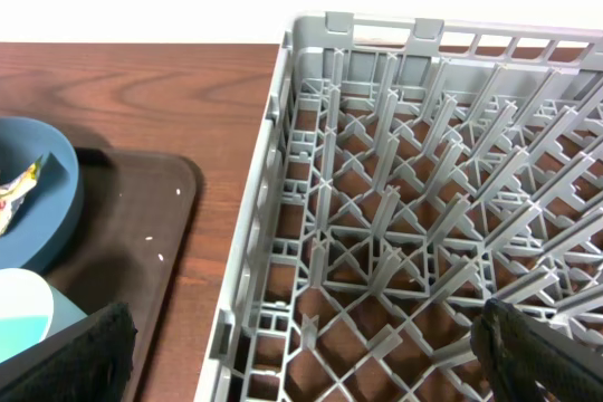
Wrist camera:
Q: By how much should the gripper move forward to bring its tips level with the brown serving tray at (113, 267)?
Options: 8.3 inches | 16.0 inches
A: 8.3 inches
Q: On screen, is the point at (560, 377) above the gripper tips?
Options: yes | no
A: no
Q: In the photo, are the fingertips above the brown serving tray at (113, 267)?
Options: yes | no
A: no
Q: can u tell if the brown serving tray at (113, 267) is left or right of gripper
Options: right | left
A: left
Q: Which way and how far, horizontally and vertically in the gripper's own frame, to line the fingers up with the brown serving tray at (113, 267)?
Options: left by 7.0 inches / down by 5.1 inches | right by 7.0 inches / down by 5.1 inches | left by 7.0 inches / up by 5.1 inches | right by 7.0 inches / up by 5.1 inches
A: left by 7.0 inches / down by 5.1 inches
